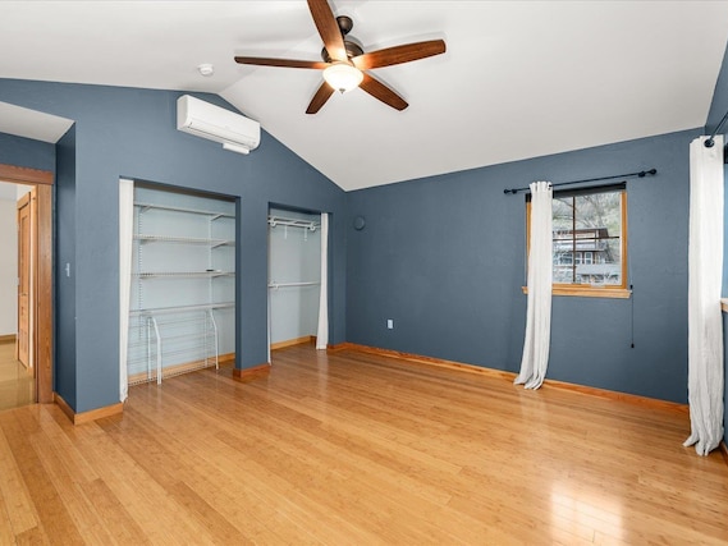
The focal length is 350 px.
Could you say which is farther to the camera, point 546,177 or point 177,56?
point 546,177

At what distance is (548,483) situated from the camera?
6.53 ft

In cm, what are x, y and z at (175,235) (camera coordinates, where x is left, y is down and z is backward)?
(217, -43, -408)

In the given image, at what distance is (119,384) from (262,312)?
1.51 meters

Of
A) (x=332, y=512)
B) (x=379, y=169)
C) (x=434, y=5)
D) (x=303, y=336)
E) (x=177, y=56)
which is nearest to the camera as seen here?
(x=332, y=512)

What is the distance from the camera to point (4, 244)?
18.5ft

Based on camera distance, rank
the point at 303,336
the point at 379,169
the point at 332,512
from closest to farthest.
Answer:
the point at 332,512 → the point at 379,169 → the point at 303,336

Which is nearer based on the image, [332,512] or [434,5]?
[332,512]

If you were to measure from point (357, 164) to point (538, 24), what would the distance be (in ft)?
8.51

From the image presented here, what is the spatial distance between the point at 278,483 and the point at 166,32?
2.87 meters

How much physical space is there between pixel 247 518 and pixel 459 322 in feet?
10.3

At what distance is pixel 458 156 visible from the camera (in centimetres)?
398

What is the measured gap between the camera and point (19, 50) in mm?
2180

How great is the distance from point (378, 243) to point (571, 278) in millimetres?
2469

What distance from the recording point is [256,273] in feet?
13.3

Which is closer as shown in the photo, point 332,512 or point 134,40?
point 332,512

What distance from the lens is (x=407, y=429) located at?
2.69m

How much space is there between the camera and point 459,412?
2.99 metres

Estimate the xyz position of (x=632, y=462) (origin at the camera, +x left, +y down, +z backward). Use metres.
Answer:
(-1.71, 1.20, -2.20)

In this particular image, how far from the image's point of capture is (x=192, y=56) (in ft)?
8.83

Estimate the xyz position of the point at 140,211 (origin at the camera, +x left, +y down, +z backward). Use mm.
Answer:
(2389, -657, -3774)

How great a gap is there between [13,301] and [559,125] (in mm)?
8091

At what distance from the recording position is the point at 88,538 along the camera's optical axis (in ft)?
5.27
